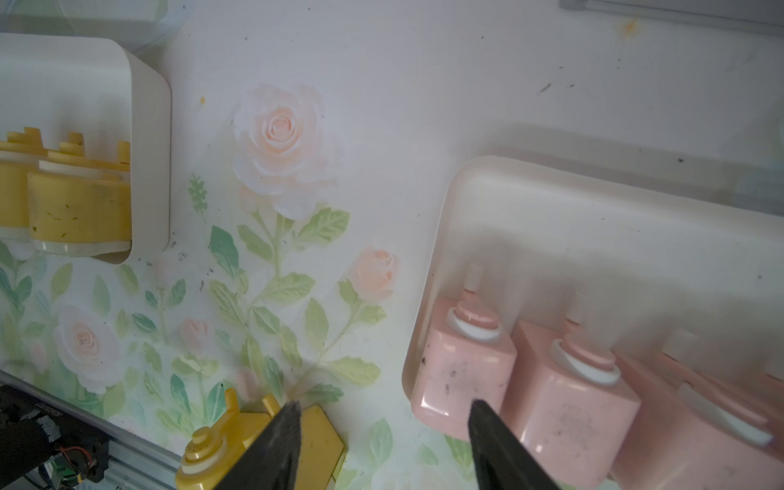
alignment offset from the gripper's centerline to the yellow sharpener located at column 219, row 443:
left by 15.3 cm; down by 16.7 cm
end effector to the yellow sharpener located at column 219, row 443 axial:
8.9 cm
